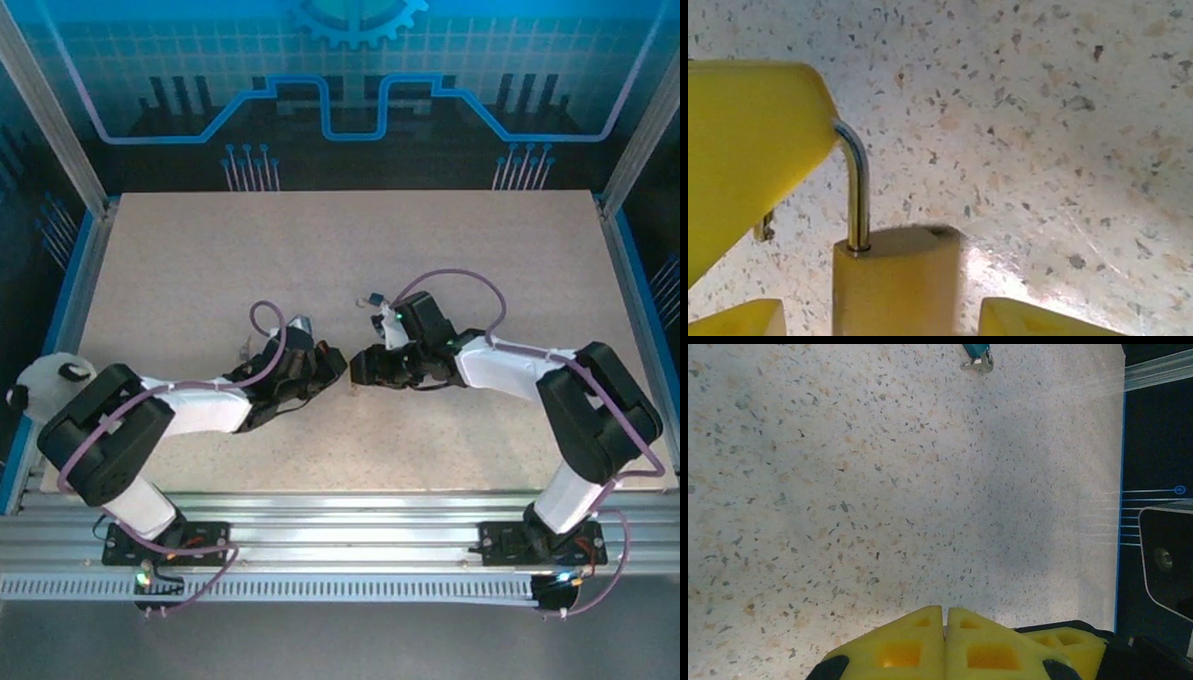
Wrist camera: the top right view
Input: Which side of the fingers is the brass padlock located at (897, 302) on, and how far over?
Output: Right by 0.003 meters.
